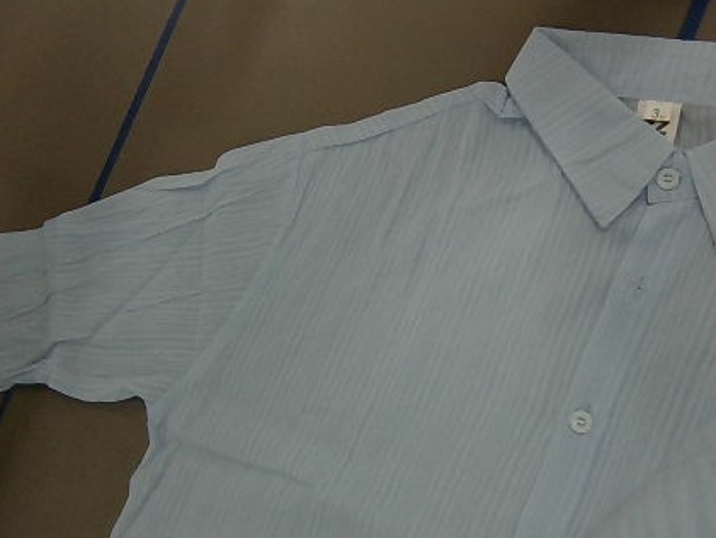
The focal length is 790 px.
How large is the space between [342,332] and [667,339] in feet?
0.66

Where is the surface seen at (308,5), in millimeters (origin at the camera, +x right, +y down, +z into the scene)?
(-36, -194, 591)

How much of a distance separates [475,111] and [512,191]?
62 millimetres

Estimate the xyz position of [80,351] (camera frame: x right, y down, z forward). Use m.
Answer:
(-0.210, 0.063, 0.614)

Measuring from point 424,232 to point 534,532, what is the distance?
19.3 centimetres

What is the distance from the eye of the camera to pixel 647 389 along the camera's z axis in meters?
0.42

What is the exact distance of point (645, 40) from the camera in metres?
0.46

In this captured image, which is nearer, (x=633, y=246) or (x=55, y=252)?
(x=633, y=246)

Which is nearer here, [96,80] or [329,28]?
[329,28]

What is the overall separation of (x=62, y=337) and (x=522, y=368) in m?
0.37

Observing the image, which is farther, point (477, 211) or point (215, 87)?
point (215, 87)

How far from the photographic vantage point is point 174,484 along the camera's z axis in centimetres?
54.4

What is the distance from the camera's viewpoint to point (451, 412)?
18.21 inches

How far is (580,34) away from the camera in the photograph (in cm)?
48.2

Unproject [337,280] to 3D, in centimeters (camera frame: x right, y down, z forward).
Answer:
(-1.3, 0.7, 52.3)

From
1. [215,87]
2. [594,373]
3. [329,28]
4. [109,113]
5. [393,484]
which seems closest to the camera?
[594,373]

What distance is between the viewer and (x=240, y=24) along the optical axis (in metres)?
0.62

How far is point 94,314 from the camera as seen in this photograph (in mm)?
616

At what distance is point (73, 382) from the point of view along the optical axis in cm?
60.9

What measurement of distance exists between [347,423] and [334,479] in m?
0.04

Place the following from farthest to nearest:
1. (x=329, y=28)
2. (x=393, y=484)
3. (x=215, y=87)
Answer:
(x=215, y=87) > (x=329, y=28) > (x=393, y=484)

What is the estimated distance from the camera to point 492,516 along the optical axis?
0.44m

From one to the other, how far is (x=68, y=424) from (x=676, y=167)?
463mm
